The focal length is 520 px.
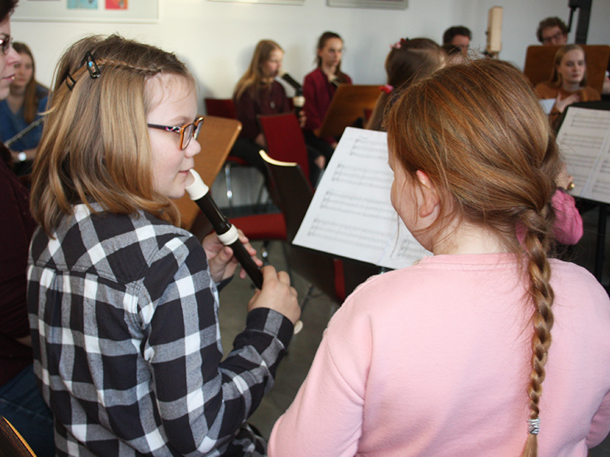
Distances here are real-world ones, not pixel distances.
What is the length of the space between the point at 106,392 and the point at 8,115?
296 centimetres

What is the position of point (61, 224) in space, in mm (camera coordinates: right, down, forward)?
(-385, -6, 812)

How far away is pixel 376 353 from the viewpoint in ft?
1.90

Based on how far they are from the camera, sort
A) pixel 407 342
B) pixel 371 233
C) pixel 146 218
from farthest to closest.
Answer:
pixel 371 233 > pixel 146 218 > pixel 407 342

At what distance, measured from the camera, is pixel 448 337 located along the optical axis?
587mm

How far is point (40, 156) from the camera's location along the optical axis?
85 cm

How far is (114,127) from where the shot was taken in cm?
79

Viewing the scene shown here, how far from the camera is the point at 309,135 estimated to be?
4360 millimetres

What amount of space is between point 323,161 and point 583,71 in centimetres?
182

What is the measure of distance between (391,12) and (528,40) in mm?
1615

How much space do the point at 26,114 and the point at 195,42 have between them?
1479 mm

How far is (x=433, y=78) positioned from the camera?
26.1 inches

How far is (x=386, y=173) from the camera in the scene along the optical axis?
1.23 metres

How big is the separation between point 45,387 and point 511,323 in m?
0.75

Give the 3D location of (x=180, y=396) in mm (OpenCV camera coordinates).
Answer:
(-179, 241, 740)

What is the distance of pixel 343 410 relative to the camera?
0.60 meters

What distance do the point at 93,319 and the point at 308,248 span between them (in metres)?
0.64

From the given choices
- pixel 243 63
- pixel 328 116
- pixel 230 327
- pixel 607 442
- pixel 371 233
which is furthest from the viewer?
pixel 243 63

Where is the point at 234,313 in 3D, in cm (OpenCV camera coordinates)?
(-36, 43, 262)

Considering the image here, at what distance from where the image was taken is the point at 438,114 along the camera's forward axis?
62 cm

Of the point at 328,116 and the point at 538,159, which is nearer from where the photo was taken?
the point at 538,159

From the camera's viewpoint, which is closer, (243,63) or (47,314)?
(47,314)

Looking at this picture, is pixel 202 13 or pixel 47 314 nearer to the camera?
pixel 47 314
